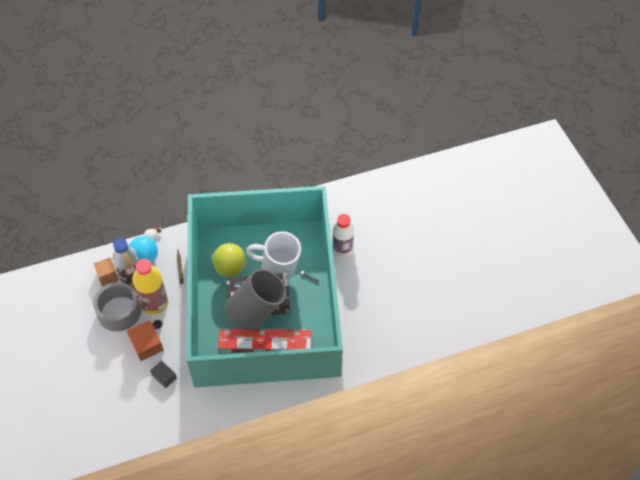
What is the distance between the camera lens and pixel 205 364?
66.53 inches

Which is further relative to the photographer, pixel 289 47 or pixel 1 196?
pixel 289 47

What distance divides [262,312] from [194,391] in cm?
23.1

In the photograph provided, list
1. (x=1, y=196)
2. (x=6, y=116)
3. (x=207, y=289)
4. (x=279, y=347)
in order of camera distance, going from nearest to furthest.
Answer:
(x=279, y=347) → (x=207, y=289) → (x=1, y=196) → (x=6, y=116)

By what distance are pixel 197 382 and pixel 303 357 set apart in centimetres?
22.8

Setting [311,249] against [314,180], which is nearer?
[311,249]

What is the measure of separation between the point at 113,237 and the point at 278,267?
128.0cm

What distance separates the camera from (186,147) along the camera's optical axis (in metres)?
3.144

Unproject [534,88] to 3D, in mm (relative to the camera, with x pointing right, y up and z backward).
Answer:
(810, 572, -3305)

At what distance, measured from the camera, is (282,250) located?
1.887m

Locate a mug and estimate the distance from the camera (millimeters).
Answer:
(250, 304), 1680 millimeters

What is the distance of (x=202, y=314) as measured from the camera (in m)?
1.863

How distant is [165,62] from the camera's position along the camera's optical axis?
11.107 ft

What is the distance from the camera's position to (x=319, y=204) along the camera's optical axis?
1949 millimetres

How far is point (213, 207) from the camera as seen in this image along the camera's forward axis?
1.927 meters

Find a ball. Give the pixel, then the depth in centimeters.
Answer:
(145,248), 188.7 centimeters

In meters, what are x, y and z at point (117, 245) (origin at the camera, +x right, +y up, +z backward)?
(-0.414, -0.011, -1.791)

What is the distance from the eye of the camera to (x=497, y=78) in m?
3.335

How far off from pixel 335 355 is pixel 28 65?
7.299 ft
